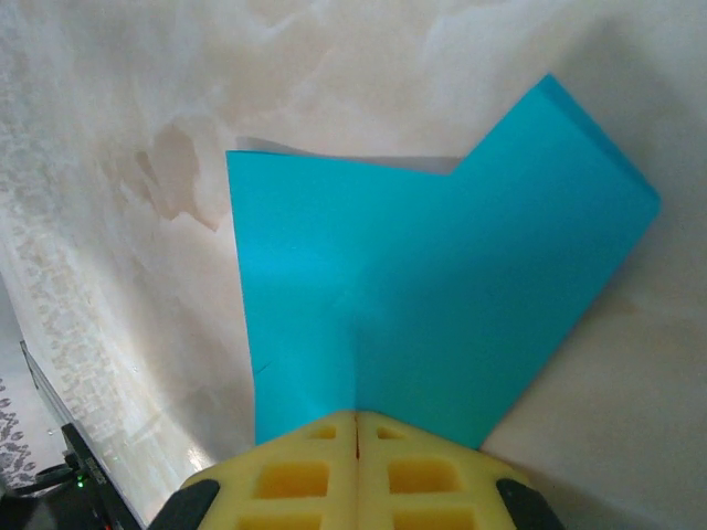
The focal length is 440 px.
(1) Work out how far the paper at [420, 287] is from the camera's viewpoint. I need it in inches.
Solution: 2.7 inches
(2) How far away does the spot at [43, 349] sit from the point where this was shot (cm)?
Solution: 44.3 centimetres
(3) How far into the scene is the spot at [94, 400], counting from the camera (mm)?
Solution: 324 millimetres
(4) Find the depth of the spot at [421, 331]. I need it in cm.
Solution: 7.0 centimetres
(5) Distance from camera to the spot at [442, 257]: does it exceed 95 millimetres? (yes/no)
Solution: No
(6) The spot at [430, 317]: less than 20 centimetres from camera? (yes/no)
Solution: Yes
